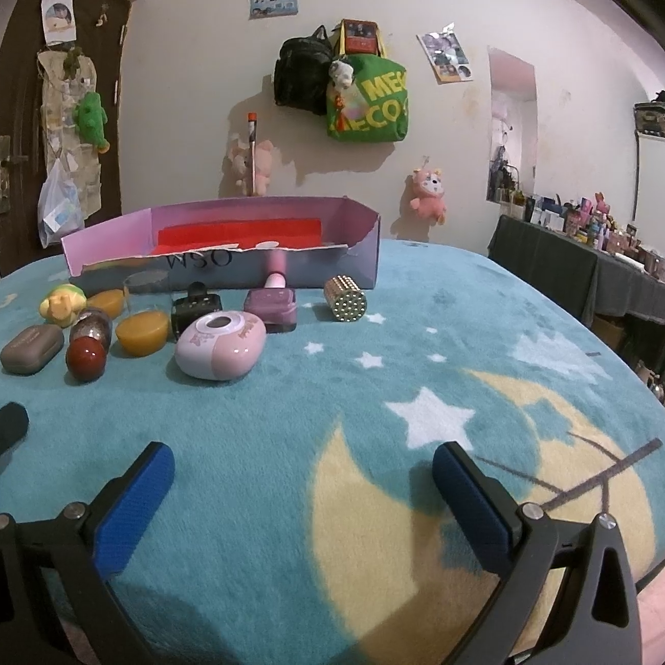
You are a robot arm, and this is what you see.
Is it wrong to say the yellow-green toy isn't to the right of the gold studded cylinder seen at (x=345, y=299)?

No.

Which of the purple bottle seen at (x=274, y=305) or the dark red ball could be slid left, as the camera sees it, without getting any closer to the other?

The dark red ball.

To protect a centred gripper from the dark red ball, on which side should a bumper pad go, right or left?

Left.

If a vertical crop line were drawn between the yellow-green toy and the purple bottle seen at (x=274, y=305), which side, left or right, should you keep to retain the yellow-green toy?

Left.

